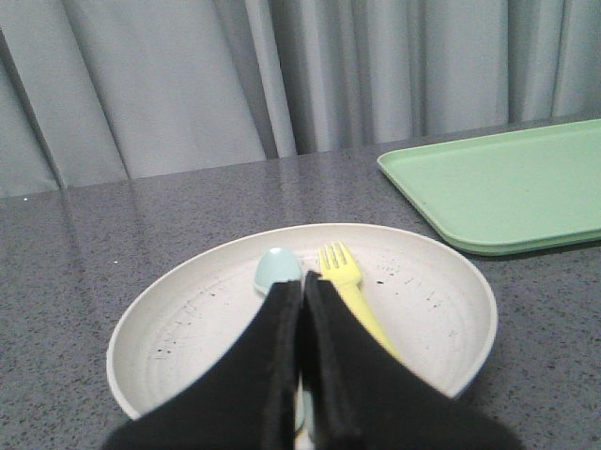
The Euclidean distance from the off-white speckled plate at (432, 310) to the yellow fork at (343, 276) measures 6.3 centimeters.
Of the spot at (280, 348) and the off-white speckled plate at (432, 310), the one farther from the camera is the off-white speckled plate at (432, 310).
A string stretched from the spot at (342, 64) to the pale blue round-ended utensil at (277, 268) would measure 39.5 centimeters.
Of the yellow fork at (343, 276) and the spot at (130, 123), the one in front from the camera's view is the yellow fork at (343, 276).
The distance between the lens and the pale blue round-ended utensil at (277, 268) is 32.1 centimeters.
